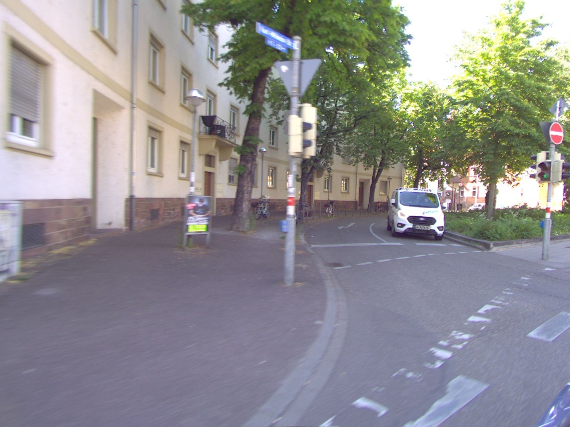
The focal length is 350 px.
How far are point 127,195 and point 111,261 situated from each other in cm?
465

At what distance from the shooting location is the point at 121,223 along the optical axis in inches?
417

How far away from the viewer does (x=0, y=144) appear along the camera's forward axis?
5.34 meters

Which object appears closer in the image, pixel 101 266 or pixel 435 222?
pixel 101 266

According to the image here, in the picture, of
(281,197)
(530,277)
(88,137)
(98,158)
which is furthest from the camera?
(281,197)

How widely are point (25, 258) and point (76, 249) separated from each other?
1357mm

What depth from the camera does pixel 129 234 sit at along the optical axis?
10.1m

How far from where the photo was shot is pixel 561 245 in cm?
1290

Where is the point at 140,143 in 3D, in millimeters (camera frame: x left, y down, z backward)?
(4733, -2223, -11706)

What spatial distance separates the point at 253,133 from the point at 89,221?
5866 millimetres

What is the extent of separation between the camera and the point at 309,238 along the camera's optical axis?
43.1ft

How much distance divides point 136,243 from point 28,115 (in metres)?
3.51

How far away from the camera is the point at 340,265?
833cm

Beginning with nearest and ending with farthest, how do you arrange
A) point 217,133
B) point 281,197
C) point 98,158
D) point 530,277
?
1. point 530,277
2. point 98,158
3. point 217,133
4. point 281,197

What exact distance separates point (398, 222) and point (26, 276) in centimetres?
1197

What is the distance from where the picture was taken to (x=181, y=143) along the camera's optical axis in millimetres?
15803

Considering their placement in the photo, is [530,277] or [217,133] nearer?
[530,277]

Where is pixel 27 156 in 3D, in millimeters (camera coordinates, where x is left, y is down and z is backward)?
(4336, -924, -6086)

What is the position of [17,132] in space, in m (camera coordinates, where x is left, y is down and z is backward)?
(4.89, -1.43, -6.59)

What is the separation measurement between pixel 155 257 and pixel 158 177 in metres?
6.62

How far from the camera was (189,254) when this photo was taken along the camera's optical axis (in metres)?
7.88

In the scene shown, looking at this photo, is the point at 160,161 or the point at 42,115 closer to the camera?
the point at 42,115

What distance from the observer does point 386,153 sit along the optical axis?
113 feet
